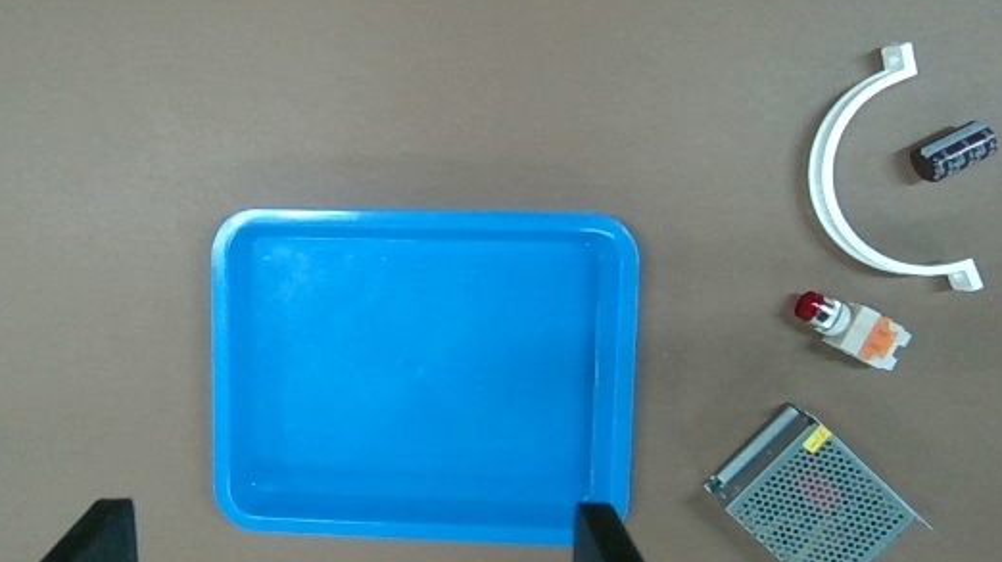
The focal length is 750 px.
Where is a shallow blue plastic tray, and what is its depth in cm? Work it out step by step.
Position in the image: (423, 369)
Edge pixels: (213, 373), (632, 380)
Size in the image = √((632 − 213)² + (380 − 373)²) = 419 px
True size ≈ 33.4 cm
Distance = focal length × true size / size in the image = 750 × 33.4 / 419 = 59.8 cm
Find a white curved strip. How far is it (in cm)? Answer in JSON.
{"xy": [897, 54], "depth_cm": 55.8}
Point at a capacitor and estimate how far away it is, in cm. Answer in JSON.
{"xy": [947, 154], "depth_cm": 55.6}
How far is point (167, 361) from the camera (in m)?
0.632
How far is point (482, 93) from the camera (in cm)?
60.0
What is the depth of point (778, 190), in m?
0.591
